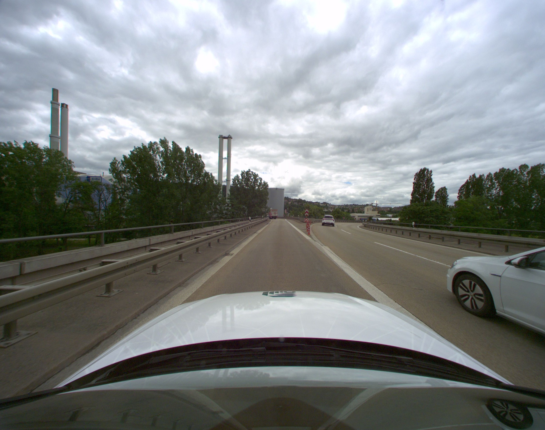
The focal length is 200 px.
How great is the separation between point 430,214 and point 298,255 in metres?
55.3

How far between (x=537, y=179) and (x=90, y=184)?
113730 mm

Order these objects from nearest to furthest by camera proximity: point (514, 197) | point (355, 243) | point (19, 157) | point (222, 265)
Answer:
1. point (222, 265)
2. point (355, 243)
3. point (19, 157)
4. point (514, 197)

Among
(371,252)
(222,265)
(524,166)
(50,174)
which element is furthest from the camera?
(524,166)

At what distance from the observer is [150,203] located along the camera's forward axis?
42.6m

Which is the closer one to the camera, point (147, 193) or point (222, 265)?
point (222, 265)

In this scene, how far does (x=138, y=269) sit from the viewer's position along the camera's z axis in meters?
3.89

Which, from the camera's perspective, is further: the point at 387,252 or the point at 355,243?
the point at 355,243

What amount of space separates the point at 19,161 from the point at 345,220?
242 ft

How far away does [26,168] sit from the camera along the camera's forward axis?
39768 mm

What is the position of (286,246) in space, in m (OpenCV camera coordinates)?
(0.48, 1.53, 9.56)

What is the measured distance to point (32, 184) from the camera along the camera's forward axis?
133ft

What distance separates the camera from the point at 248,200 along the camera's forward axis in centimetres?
4419

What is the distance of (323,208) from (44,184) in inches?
2576

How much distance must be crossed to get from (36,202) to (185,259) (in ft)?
206

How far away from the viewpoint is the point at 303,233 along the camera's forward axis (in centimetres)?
1637

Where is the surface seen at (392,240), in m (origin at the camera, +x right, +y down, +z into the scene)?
(7.72, 1.77, 13.51)

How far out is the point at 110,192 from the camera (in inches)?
1753

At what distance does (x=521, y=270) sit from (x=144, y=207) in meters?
48.3

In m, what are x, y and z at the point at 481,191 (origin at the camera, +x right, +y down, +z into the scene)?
(59.15, -6.42, 58.87)

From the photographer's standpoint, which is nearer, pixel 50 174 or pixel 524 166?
pixel 50 174

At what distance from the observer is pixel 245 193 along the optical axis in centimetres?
4688

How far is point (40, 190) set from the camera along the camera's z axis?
39777 mm
